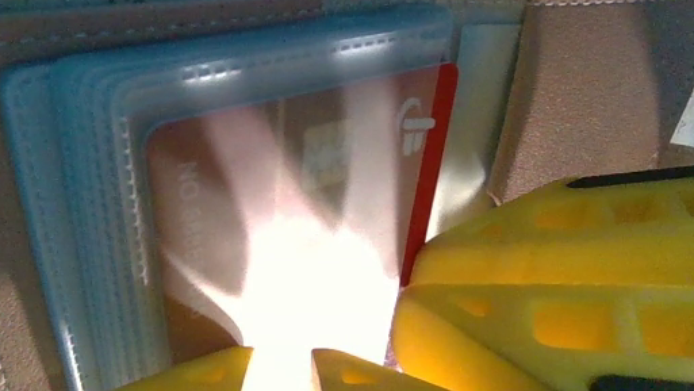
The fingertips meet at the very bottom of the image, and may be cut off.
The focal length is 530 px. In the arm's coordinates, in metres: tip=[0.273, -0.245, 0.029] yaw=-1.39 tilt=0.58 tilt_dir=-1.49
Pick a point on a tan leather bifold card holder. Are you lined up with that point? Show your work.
Tan leather bifold card holder: pixel (609, 64)
Going straight down, the gripper lands at: (266, 356)
Gap right in the picture ≈ 0.105 m
Gap up in the picture ≈ 0.036 m
Picture right, in the arm's axes = (cos(yaw), sin(yaw)) = (cos(-1.39), sin(-1.39)) = (0.180, -0.984)
Picture up, in the arm's axes = (-sin(yaw), cos(yaw)) = (0.984, 0.180)
Move = gap right × picture right + gap up × picture up = 0.105 × (0.180, -0.984) + 0.036 × (0.984, 0.180) = (0.054, -0.097) m
Target = tip + move = (0.273, -0.245) + (0.054, -0.097) = (0.327, -0.342) m
Distance to move = √(0.054² + (-0.097)²) = 0.111 m
Lined up (within 0.02 m)? 0.111 ≥ 0.02, so no
